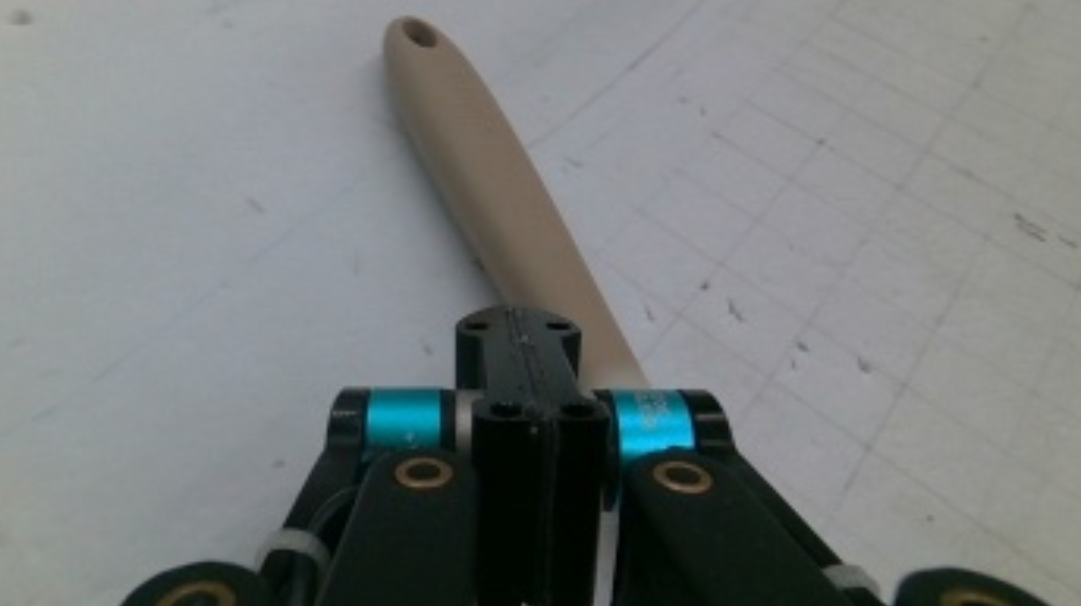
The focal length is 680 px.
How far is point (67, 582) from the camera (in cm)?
11.9
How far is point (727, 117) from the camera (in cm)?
19.3
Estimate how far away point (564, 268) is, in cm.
13.5
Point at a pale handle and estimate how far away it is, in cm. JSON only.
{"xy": [472, 152], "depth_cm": 15.8}
